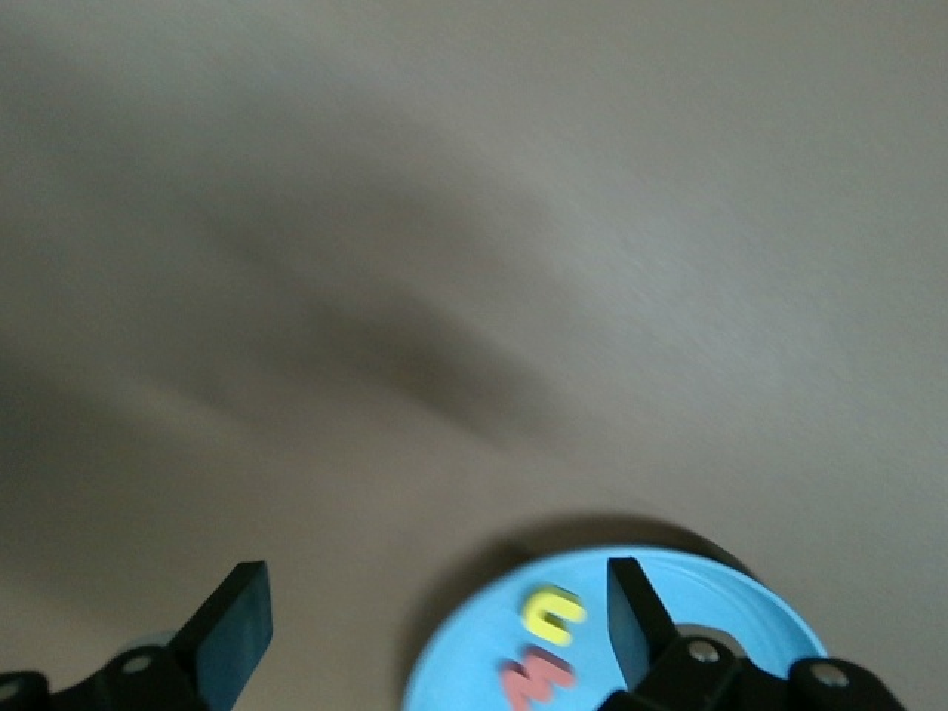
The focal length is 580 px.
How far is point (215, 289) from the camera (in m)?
0.243
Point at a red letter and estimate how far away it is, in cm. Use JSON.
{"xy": [538, 683], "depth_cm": 26.9}
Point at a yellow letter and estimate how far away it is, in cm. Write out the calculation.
Location: (553, 613)
Edge pixels: (540, 638), (563, 591)
Apparent span = √((563 − 540)² + (638 − 591)²) = 52 px
Physical span ≈ 2.5 cm
Depth = focal length × physical span / apparent span = 580 × 2.5 / 52 = 27.9 cm
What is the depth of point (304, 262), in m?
0.239
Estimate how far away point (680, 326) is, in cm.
24.0
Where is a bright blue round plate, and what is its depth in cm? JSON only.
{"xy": [711, 616], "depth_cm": 26.2}
